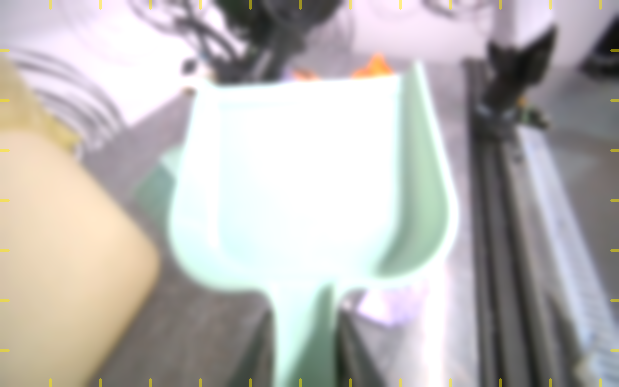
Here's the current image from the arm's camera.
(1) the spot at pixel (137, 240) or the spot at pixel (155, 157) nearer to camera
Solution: spot at pixel (137, 240)
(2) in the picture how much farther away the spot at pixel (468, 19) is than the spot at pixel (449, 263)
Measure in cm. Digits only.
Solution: 33.5
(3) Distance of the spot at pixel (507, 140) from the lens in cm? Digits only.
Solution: 42.1
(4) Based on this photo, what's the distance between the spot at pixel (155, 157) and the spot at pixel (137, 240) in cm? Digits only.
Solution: 24.6
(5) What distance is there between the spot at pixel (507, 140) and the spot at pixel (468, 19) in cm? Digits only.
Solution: 42.4
